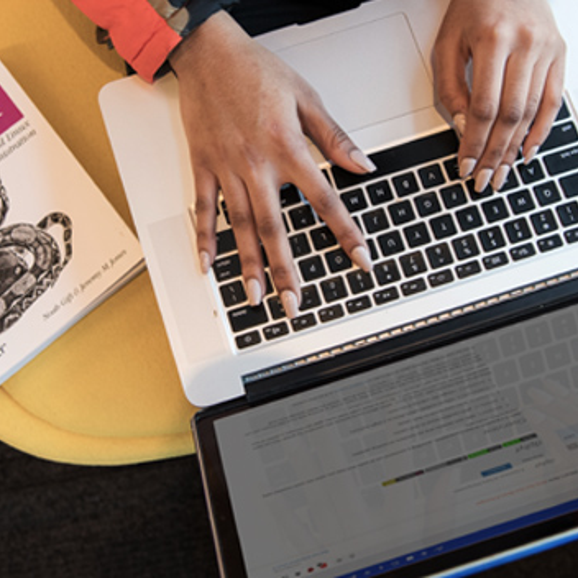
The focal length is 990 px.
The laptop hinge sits 64 cm from the camera.
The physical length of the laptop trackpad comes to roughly 11 cm.
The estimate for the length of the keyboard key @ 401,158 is 9 cm.
